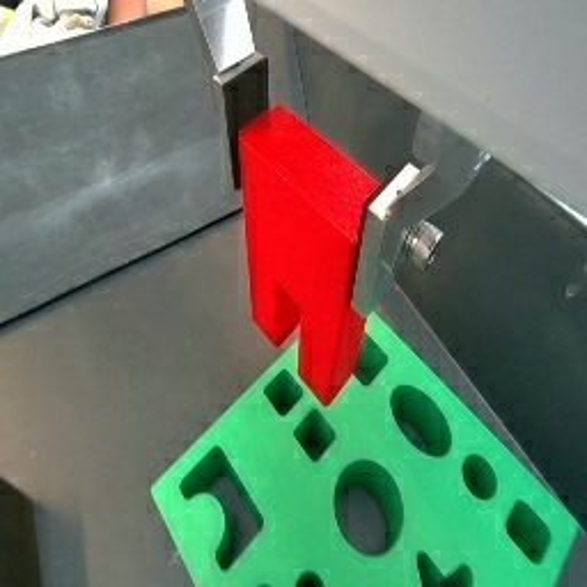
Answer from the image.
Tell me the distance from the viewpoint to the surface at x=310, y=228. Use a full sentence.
Along the camera's viewing axis, the surface at x=310, y=228 is 13.7cm out.

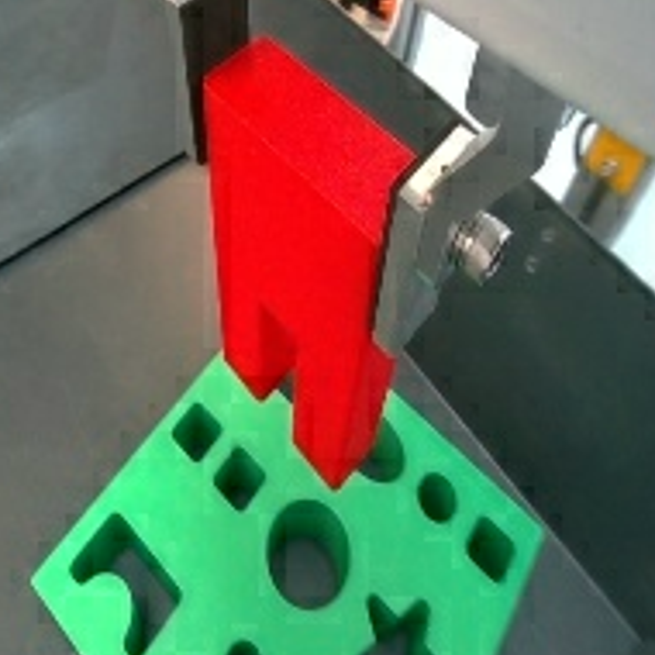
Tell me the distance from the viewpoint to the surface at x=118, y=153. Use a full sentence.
Along the camera's viewing axis, the surface at x=118, y=153 is 51.2cm out.

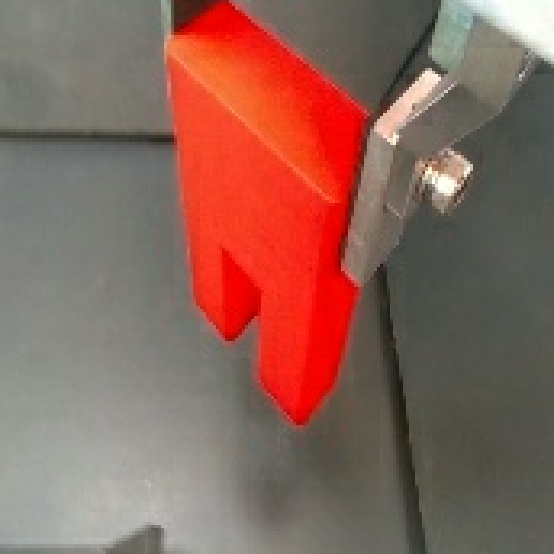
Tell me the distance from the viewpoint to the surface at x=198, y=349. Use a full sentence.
Along the camera's viewing axis, the surface at x=198, y=349 is 28.7cm out.

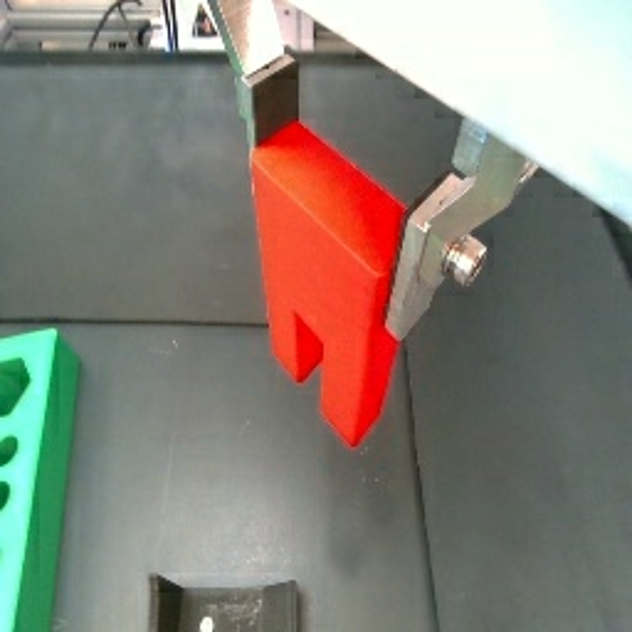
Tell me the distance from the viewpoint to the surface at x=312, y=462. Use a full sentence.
Along the camera's viewing axis, the surface at x=312, y=462 is 38.8cm out.

